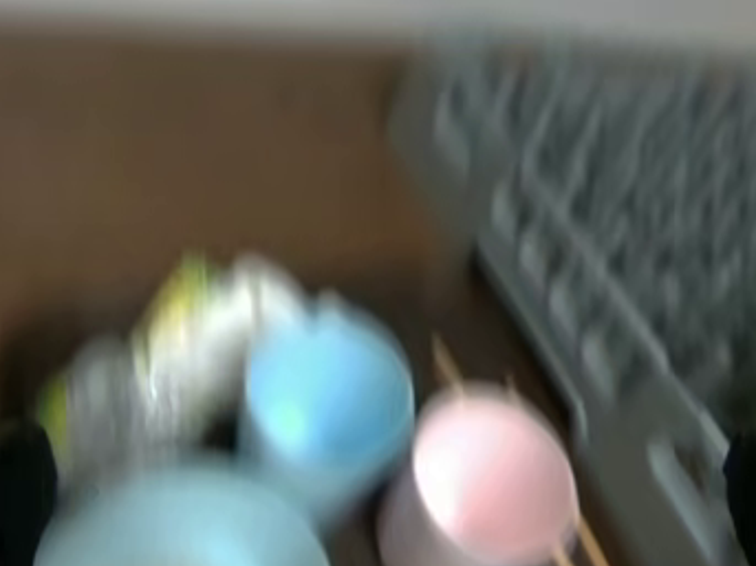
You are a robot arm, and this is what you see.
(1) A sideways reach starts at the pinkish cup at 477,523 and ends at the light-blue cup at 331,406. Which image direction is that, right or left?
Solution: Left
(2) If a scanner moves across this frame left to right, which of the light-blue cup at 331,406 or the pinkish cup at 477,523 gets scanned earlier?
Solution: The light-blue cup
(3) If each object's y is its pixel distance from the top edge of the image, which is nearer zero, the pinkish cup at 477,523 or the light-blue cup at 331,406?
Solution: The light-blue cup
